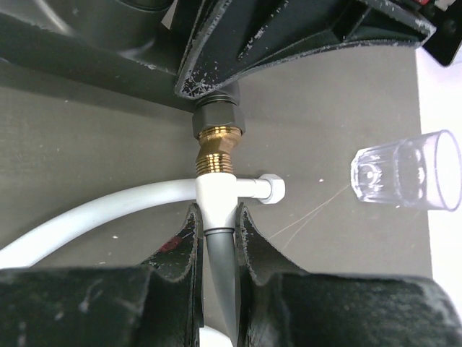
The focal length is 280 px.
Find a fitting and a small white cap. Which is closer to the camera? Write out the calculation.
Fitting: pixel (217, 140), depth ≈ 14.9 cm
Small white cap: pixel (278, 186), depth ≈ 22.8 cm
Depths: 14.9 < 22.8
Answer: fitting
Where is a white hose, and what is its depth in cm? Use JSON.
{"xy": [36, 245], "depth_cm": 13.3}
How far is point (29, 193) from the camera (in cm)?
14.5
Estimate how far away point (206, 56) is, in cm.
12.9
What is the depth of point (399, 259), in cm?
40.0
